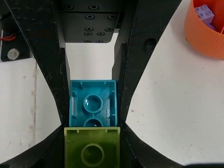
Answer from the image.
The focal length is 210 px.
Does the orange-red dish at pixel 218,38 lie on the left-hand or right-hand side of the gripper?
To grasp the orange-red dish at pixel 218,38, the jaws have to slide right.
Teleop check — nudging the hand 0.45 meters forward, would it still be short of the orange-red dish at pixel 218,38?
No.
